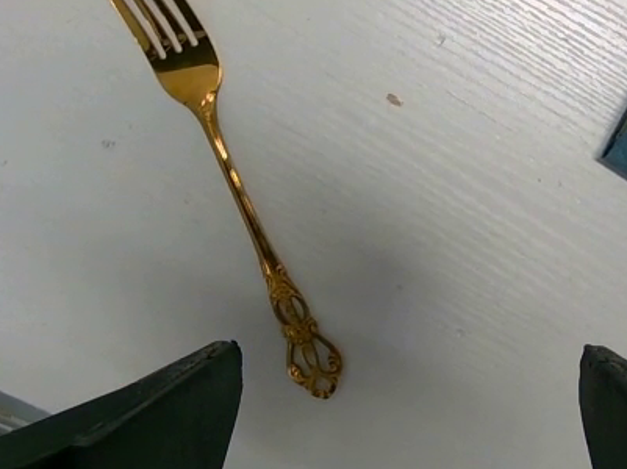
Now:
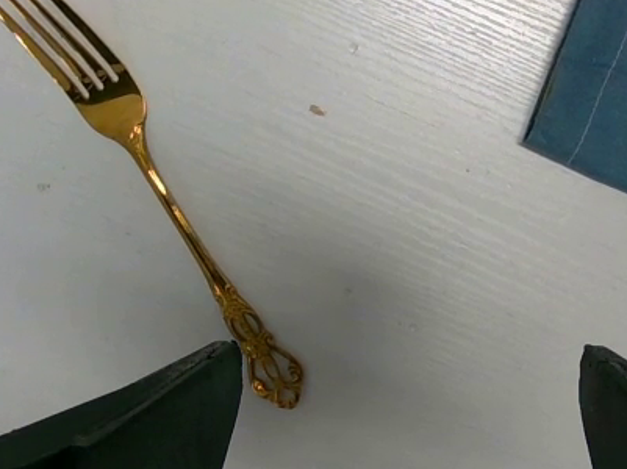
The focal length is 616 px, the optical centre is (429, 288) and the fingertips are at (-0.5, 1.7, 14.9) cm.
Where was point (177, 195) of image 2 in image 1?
[240, 169]
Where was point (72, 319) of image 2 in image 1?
[119, 283]
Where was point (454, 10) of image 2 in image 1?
[549, 13]
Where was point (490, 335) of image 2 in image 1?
[536, 350]
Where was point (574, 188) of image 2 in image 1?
out of view
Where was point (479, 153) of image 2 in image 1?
[553, 164]
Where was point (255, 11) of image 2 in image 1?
out of view
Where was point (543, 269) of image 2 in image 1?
[601, 291]
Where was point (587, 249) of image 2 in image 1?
out of view
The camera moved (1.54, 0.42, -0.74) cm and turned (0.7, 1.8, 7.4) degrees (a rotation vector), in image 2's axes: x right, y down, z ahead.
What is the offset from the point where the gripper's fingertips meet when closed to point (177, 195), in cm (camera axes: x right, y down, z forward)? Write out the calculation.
Same point in image 1: (240, 169)
Lens distortion: small
With the camera's turn undone = (240, 169) rotated by (-0.7, -1.8, -7.4) degrees = (206, 202)
Disparity in x = 206 - 177 = 29 px
Pixels from centre = 206 - 429 = -223 px
Depth = (focal length * move right - pixels from centre * move ahead) / disparity = (616 * 1.54 - (-223) * (-0.74)) / 29 = (948.64 - 165.02) / 29 = 783.62 / 29 = 27.0 cm
Right of the camera = (x - centre x) * depth / focal length = (177 - 429) * 27.0 / 616 = -11.0 cm
Down from the camera = (y - centre y) * depth / focal length = (195 - 288) * 27.0 / 616 = -4.1 cm
From the fingertips = (right, down, depth) - fingertips = (-11.0, -4.1, 27.0) - (-0.5, 1.7, 14.9) = (-10.5, -5.8, 12.1) cm
Would closing now pinch that exact spot? no
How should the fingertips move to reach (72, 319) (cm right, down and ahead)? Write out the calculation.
Same point in image 1: (119, 283)
Lens distortion: small
With the camera's turn undone = (119, 283) rotated by (-0.7, -1.8, -7.4) degrees = (97, 332)
Disparity in x = 97 - 72 = 25 px
Pixels from centre = 97 - 429 = -332 px
Depth = (focal length * move right - pixels from centre * move ahead) / disparity = (616 * 1.54 - (-332) * (-0.74)) / 25 = (948.64 - 245.68) / 25 = 702.96 / 25 = 28.1 cm
Right of the camera = (x - centre x) * depth / focal length = (72 - 429) * 28.1 / 616 = -16.3 cm
Down from the camera = (y - centre y) * depth / focal length = (319 - 288) * 28.1 / 616 = 1.4 cm
From the fingertips = (right, down, depth) - fingertips = (-16.3, 1.4, 28.1) - (-0.5, 1.7, 14.9) = (-15.8, -0.3, 13.2) cm
Would closing now pinch that exact spot? no
